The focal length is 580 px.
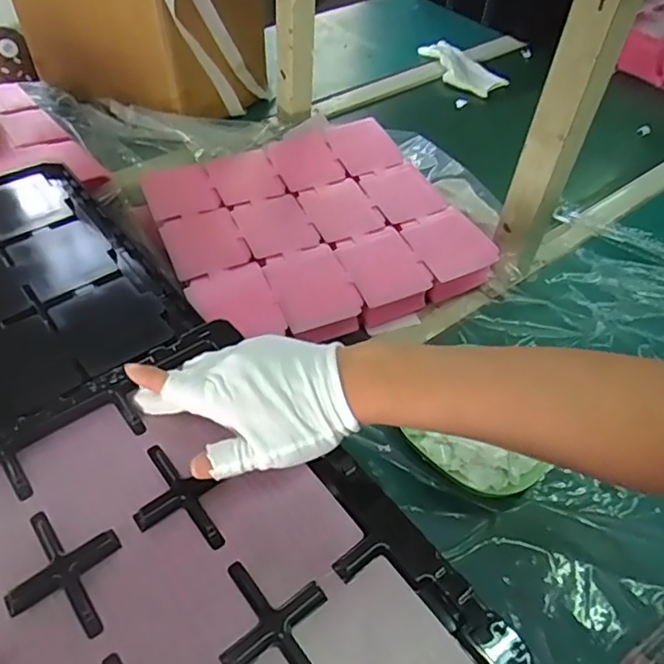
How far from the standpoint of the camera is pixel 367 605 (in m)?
0.35

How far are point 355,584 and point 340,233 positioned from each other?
0.40 metres

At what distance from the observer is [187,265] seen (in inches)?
23.89

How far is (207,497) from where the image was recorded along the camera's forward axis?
0.39 meters

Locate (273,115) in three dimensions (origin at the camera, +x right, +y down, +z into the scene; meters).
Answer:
(-0.100, -0.370, 0.993)

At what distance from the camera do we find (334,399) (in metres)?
0.38

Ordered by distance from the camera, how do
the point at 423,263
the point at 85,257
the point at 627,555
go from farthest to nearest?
1. the point at 423,263
2. the point at 85,257
3. the point at 627,555

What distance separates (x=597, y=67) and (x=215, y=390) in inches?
16.69

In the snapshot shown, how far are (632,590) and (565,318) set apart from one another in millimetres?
289

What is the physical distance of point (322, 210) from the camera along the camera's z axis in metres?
0.68

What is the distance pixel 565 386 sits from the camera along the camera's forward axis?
1.114 ft

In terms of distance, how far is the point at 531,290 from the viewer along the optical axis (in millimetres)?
669

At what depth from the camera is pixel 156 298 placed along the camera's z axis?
52.4 centimetres

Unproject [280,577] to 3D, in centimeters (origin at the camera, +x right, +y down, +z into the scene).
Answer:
(-3.1, 15.0, 35.7)

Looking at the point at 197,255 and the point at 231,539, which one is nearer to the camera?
the point at 231,539

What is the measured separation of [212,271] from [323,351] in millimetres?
241

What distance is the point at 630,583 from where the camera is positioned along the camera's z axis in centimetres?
46.1

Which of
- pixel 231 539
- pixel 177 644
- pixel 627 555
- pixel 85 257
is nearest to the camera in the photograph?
pixel 177 644

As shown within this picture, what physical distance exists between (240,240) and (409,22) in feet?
2.93

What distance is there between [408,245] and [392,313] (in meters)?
0.08

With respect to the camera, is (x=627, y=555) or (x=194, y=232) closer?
(x=627, y=555)

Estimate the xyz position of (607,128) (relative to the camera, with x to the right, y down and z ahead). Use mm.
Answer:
(489, -362, 1032)

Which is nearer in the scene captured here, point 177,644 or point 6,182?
point 177,644
